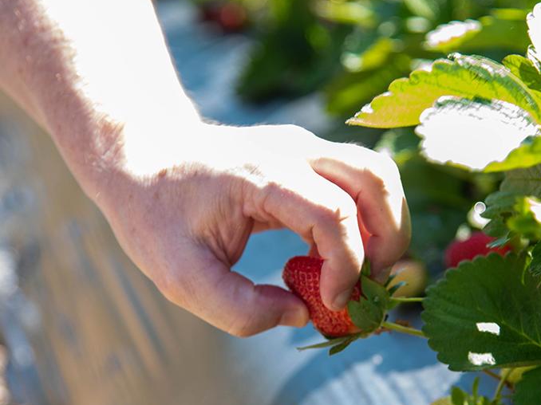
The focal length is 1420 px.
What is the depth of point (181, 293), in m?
0.676
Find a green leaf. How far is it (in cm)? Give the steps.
Pixel: (448, 84)
Opposite edges: (347, 121), (521, 81)
Span in the image = sqrt((521 - 347)^2 + (121 - 81)^2) = 179 px
Actual span ≈ 7.2 cm
Distance from the camera = focal length * actual span / span in the image = 1420 * 7.2 / 179 = 57.1 cm
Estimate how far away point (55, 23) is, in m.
0.760
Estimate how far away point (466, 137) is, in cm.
55.1
